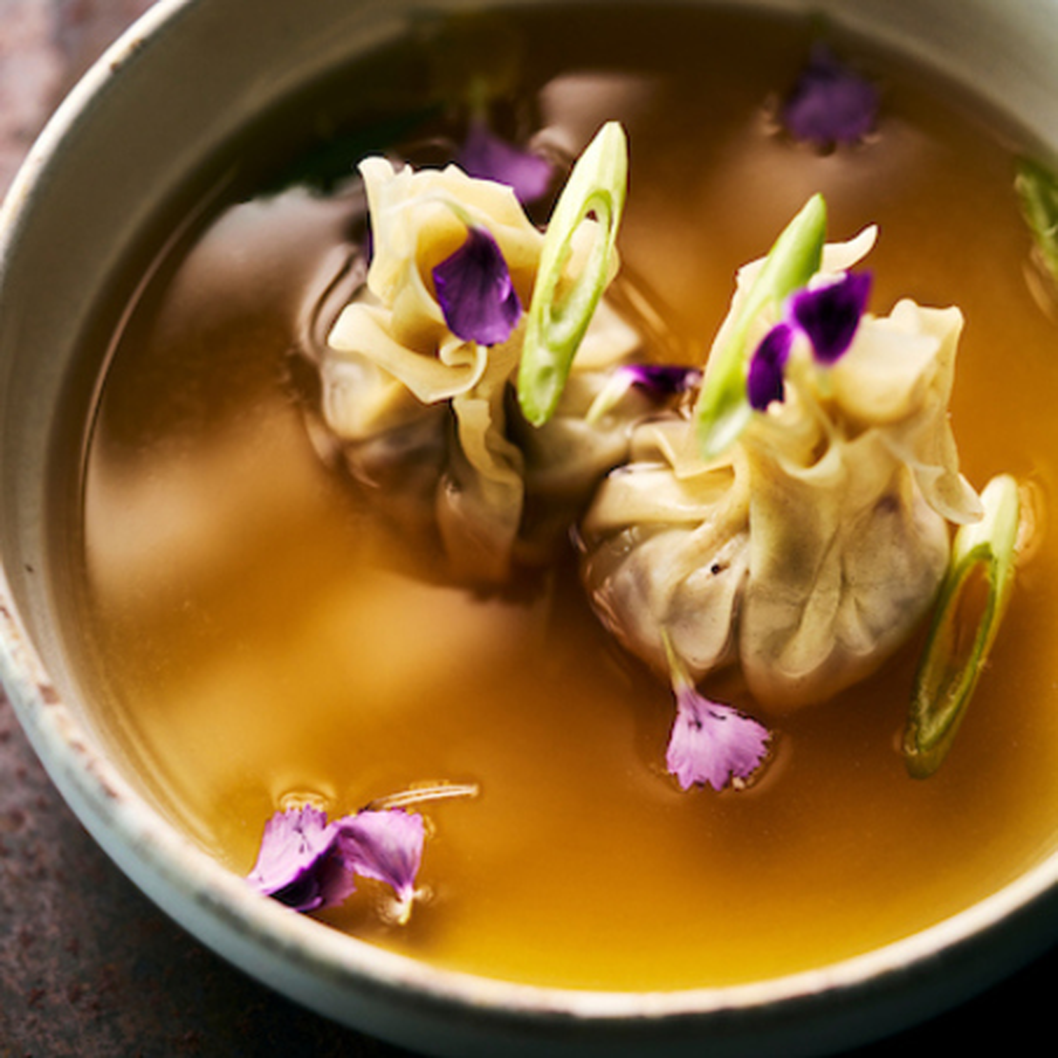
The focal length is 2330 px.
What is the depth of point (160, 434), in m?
0.257
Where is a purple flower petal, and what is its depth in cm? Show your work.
Position in the image: (478, 291)
Opposite edges: (469, 230), (488, 345)
Span in the image = √((488 - 469)² + (345 - 230)²) = 117 px
Physical span ≈ 1.2 cm
Depth = focal length · physical span / span in the image = 2330 · 1.2 / 117 = 23.9 cm
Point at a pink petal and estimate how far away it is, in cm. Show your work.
Position in the image: (300, 862)
Opposite edges: (279, 813), (321, 907)
Span in the image = √((321 - 279)² + (907 - 813)²) = 103 px
Physical span ≈ 1.0 cm
Depth = focal length · physical span / span in the image = 2330 · 1.0 / 103 = 22.6 cm
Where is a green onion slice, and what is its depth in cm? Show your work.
Position in the image: (963, 626)
Opposite edges: (916, 775), (1010, 478)
Span in the image = √((1010 - 916)² + (775 - 478)²) = 312 px
Physical span ≈ 3.2 cm
Depth = focal length · physical span / span in the image = 2330 · 3.2 / 312 = 23.9 cm
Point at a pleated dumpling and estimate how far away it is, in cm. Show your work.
Position in the image: (792, 497)
Opposite edges: (665, 670), (914, 305)
Span in the image = √((914 - 665)² + (670 - 305)²) = 442 px
Physical span ≈ 4.5 cm
Depth = focal length · physical span / span in the image = 2330 · 4.5 / 442 = 23.7 cm
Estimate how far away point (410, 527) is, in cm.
25.3
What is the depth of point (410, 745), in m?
0.241
